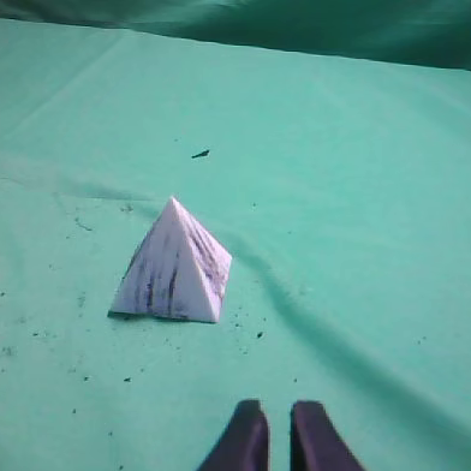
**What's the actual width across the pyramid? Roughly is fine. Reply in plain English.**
Around 0.06 meters across.

